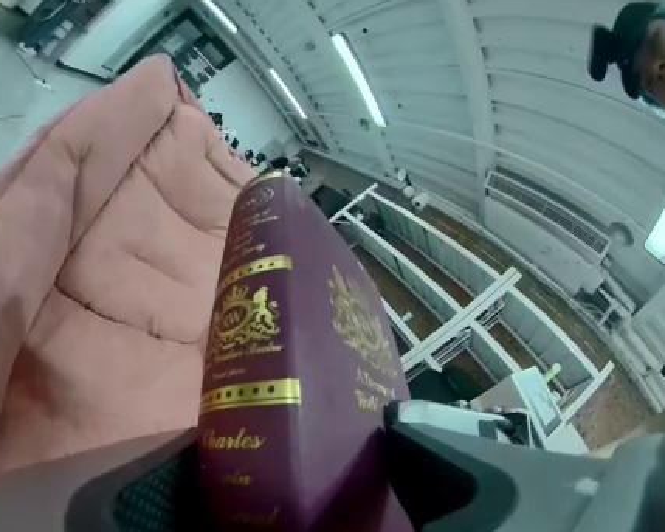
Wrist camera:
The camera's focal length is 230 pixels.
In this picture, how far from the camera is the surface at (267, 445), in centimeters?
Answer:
5.6cm.
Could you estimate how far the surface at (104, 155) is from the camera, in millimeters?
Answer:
273mm.
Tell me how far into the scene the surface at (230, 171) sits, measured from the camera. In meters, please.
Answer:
0.520m.
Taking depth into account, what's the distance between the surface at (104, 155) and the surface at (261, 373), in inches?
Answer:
18.1in.
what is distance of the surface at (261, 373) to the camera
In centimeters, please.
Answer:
7.1cm.
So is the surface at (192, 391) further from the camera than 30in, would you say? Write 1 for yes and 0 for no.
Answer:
0
